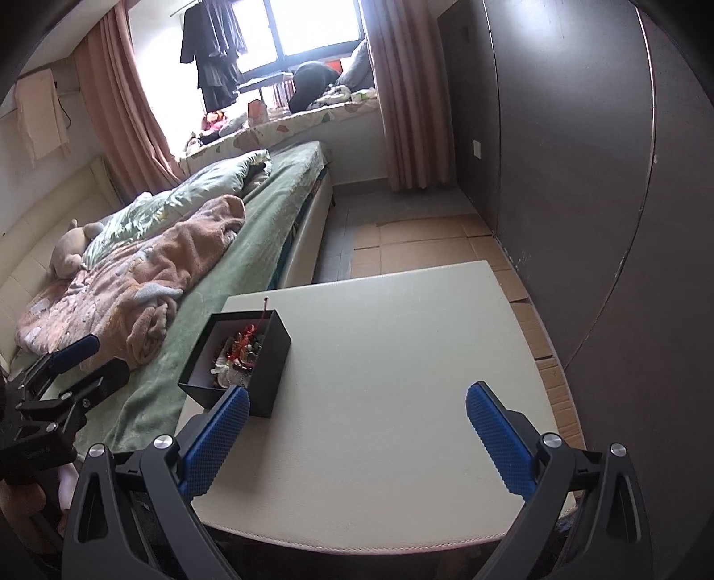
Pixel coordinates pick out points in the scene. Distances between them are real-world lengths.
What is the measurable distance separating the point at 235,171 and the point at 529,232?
3.536ft

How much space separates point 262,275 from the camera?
0.617 meters

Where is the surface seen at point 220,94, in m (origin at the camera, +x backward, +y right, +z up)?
(-1.505, -1.096, 1.703)

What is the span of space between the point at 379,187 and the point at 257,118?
39.66 inches

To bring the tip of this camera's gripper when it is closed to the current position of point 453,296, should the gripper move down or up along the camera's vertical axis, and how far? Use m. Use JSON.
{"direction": "up", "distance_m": 0.049}

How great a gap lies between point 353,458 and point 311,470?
43 mm

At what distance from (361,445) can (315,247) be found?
3.194 feet

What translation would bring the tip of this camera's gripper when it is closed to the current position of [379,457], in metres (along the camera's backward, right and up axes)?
(-0.102, 0.020, -0.107)

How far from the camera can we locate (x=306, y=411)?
281 mm

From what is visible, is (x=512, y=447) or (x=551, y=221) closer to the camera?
(x=512, y=447)

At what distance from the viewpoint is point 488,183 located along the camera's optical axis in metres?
1.102

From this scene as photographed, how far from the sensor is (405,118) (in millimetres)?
1279

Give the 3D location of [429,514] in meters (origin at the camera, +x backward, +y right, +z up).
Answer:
(-0.180, 0.062, -0.179)

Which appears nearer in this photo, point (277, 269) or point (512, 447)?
point (512, 447)

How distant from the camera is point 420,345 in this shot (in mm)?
313

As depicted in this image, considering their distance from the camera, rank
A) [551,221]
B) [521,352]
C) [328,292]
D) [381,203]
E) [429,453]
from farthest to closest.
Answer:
1. [381,203]
2. [551,221]
3. [328,292]
4. [521,352]
5. [429,453]

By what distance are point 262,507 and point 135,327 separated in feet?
1.238

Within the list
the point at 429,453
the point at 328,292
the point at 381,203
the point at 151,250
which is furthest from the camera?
the point at 381,203

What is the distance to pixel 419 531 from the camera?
16.9cm

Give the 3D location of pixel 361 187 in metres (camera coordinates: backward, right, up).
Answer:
(-1.740, 0.033, 0.802)

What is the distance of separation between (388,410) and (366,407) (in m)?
0.023

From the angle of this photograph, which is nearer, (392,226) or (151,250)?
(151,250)

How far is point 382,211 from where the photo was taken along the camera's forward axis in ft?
5.046

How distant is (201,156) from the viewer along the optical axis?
1551 millimetres

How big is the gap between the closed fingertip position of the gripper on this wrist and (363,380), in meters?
0.174

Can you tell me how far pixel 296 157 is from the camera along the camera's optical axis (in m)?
1.171

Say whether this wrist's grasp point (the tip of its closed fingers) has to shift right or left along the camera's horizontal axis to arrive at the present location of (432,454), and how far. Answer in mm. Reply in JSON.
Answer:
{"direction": "right", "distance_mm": 69}
